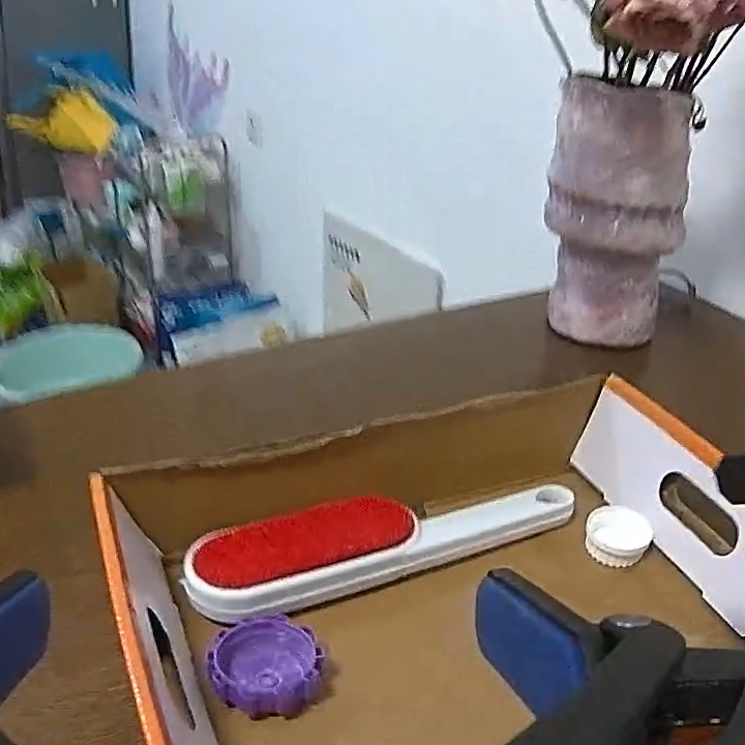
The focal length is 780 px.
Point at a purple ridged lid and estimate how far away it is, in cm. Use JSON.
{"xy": [266, 665], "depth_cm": 34.2}
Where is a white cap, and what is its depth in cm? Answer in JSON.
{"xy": [617, 534], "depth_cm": 41.6}
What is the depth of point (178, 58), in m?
2.300
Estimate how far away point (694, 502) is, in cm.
41.1
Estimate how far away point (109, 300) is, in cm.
231.3
